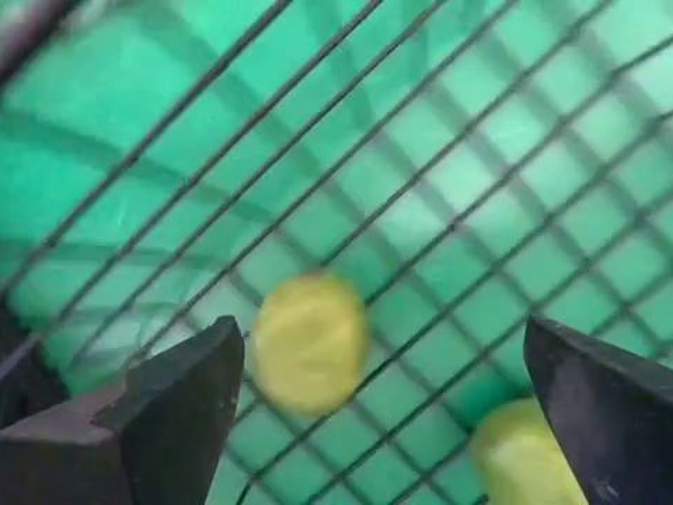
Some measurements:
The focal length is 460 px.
Q1. the depth at the small round yellow-green fruit at (309, 330)?
Options: 33.8 cm | 15.8 cm | 72.2 cm
A1. 15.8 cm

Q2. Would the tool's pointing direction hit within 1 cm of the small round yellow-green fruit at (309, 330)?
Options: Yes | No
A2. No

